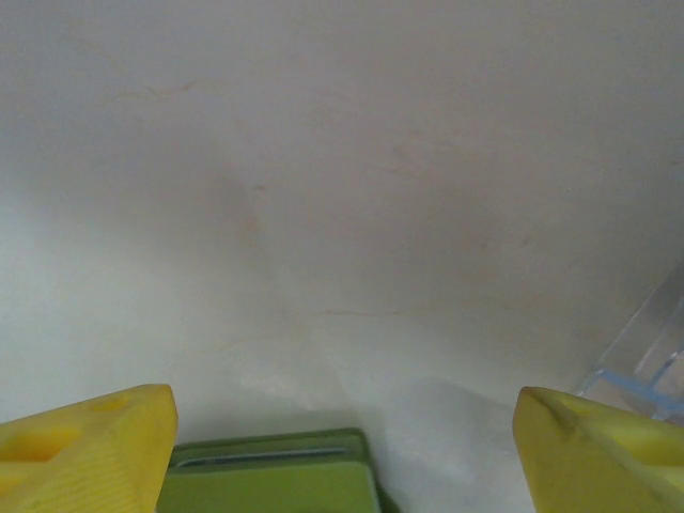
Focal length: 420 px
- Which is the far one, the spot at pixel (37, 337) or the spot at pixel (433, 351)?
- The spot at pixel (37, 337)
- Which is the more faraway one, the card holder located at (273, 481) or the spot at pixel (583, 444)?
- The card holder located at (273, 481)
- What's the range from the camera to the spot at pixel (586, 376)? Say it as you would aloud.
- Twelve centimetres
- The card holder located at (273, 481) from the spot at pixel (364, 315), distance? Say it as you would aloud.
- Six centimetres
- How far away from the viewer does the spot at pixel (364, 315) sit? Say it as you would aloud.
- Thirteen centimetres
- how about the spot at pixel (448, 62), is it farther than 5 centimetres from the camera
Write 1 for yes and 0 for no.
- 1
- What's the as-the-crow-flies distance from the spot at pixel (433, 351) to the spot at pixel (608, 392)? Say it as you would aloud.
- Five centimetres
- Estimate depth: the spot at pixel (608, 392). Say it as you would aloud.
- Twelve centimetres
